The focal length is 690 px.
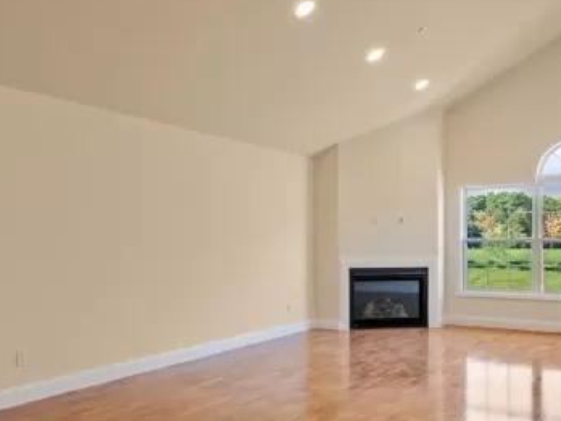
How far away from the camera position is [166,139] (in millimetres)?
6497

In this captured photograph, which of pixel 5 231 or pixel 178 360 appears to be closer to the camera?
pixel 5 231

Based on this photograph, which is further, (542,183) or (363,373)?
(542,183)

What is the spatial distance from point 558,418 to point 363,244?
182 inches

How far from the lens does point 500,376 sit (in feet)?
20.0

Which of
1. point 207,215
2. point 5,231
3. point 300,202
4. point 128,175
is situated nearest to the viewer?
point 5,231

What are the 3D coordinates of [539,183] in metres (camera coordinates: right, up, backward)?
(3.30, 0.34, -9.10)

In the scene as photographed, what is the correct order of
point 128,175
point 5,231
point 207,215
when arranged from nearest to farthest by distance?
point 5,231 → point 128,175 → point 207,215

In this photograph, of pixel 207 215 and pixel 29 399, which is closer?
pixel 29 399

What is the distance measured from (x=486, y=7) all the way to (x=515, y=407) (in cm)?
361

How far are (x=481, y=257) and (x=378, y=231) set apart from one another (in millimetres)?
1506

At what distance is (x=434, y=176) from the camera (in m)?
9.28

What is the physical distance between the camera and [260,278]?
7.99 meters

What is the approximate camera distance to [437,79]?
26.5ft

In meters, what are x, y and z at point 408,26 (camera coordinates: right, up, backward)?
(1.11, 1.61, -6.20)

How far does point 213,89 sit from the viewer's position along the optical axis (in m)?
6.07

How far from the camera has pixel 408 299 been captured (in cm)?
933

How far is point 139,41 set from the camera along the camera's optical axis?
4.82 m

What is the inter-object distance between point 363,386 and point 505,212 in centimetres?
461

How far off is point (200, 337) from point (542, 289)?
474 centimetres

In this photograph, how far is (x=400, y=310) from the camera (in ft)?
30.6

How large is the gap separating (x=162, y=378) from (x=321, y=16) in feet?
10.6

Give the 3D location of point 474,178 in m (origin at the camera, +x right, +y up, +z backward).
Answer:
(2.58, 0.42, -9.44)
